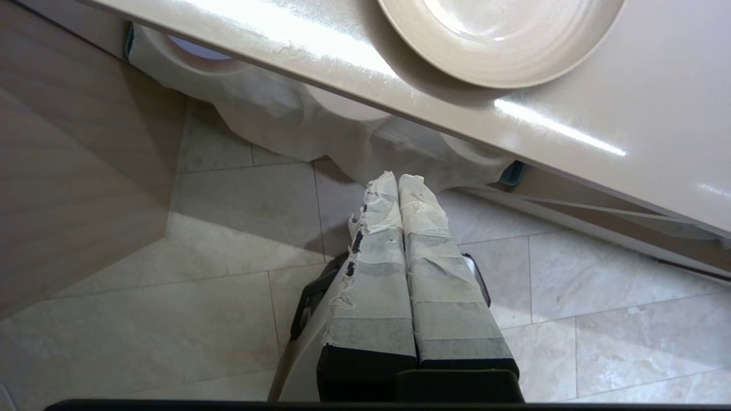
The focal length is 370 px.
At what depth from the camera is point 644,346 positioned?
4.718ft

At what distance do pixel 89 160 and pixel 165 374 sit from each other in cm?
82.2

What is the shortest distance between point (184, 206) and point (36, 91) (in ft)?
2.162

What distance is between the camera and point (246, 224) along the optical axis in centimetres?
116.5

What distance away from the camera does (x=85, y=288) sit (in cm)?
112.3

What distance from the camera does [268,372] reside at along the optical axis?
1222mm

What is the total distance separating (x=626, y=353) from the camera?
1.431 metres

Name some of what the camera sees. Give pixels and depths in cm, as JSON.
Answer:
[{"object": "plate", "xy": [502, 39], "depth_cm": 27.9}]

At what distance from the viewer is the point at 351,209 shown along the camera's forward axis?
1.209 m

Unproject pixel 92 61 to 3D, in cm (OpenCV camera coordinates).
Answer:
(-44.4, -24.1, 59.8)

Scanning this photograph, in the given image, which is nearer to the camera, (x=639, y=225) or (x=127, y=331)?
(x=639, y=225)

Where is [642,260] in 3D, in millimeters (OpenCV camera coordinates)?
(1051, 192, 1393)

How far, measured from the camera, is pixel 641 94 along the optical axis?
30.8cm

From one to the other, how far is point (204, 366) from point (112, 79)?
91.3cm

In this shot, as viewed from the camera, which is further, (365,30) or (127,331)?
(127,331)

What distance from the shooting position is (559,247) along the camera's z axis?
1.342m

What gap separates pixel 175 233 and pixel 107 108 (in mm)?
543

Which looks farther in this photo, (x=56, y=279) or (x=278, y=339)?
(x=278, y=339)
